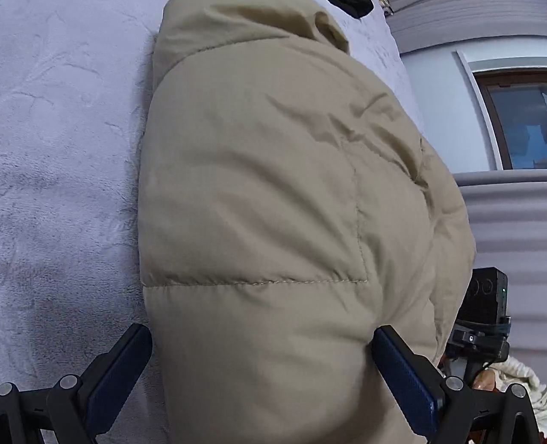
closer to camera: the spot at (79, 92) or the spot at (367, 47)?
the spot at (79, 92)
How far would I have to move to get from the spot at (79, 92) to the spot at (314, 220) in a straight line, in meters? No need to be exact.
0.14 metres
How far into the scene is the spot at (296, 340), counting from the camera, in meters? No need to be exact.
0.08 metres
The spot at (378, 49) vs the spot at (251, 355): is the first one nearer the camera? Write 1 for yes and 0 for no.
0
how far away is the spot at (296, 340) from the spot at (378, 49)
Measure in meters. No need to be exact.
0.73 metres
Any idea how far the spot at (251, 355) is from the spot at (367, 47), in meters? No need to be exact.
0.63 metres
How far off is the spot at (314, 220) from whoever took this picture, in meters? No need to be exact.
0.08 metres
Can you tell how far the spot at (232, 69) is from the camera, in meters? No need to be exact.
0.09 metres
